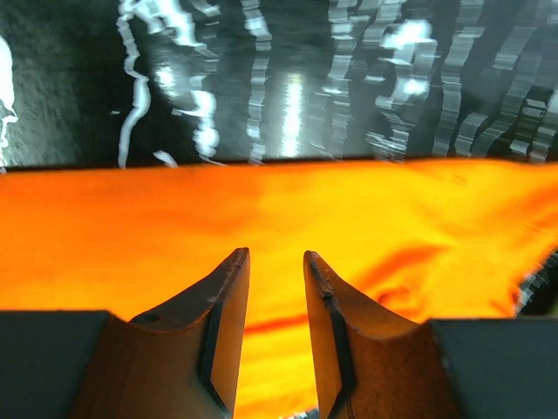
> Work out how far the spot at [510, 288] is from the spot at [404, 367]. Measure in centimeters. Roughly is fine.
About 40 centimeters apart.
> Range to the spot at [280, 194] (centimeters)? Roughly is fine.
18 centimeters, roughly.
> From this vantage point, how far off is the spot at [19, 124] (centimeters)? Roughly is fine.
Somewhere near 12 centimeters.
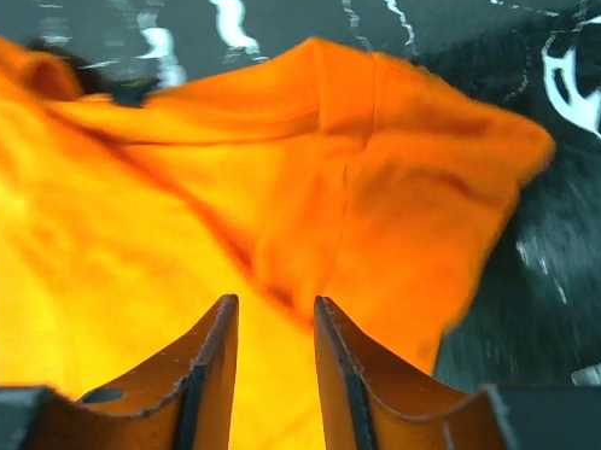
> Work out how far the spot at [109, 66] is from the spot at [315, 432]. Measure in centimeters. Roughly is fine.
About 18 centimeters apart.
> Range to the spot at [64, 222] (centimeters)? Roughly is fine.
21 centimeters, roughly.
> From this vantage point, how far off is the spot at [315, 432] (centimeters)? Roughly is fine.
Somewhere near 20 centimeters.
